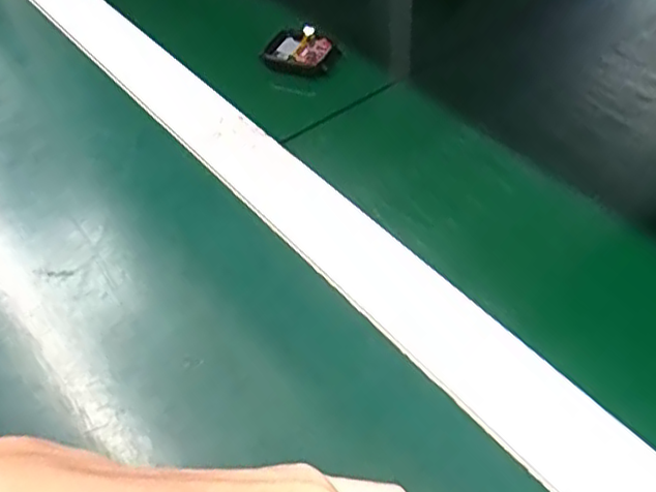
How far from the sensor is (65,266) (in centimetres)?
34.7

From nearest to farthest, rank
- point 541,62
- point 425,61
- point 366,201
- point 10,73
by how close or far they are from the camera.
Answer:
point 366,201
point 10,73
point 541,62
point 425,61

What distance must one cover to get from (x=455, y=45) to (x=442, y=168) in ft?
4.343

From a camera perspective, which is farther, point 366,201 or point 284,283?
point 366,201

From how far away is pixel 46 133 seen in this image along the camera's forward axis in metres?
0.419

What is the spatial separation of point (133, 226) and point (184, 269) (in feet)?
0.138

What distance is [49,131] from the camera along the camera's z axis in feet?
1.380

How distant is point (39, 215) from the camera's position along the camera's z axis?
371 millimetres

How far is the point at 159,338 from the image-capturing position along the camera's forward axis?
316mm

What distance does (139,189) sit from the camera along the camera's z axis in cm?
38.5

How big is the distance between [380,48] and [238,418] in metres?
0.759

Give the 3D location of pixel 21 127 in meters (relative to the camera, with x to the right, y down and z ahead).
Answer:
(-0.186, -0.072, 0.424)

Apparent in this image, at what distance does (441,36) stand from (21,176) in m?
1.361

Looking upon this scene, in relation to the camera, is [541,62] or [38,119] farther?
[541,62]

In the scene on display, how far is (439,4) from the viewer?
62.49 inches

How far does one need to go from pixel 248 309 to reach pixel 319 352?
0.041 meters

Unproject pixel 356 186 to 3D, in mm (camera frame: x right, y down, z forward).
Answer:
(16, -32, 381)

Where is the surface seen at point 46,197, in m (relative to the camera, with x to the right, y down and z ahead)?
(-0.153, -0.026, 0.381)

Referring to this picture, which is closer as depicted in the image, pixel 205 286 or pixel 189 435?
pixel 189 435

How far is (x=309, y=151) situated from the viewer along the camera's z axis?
406 mm

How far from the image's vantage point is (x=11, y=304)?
0.333 m

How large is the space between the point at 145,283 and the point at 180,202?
0.058 m

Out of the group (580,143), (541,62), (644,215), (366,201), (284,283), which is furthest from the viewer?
(541,62)
